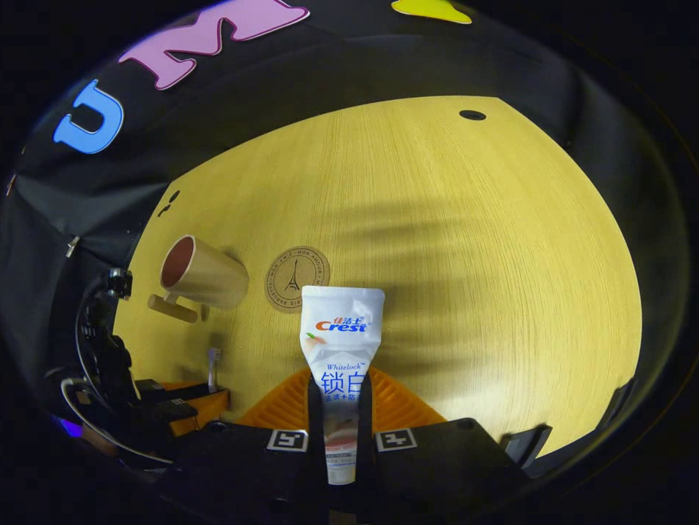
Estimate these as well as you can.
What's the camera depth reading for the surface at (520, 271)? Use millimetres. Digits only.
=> 200
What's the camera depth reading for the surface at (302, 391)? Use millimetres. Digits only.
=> 107
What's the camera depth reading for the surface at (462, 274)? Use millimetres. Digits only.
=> 223
